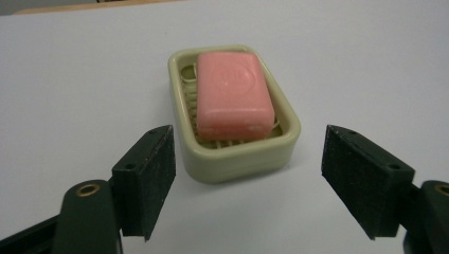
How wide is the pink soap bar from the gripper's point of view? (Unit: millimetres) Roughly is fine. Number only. 51
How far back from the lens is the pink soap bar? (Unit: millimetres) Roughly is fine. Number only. 161
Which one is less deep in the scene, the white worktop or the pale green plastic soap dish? pale green plastic soap dish
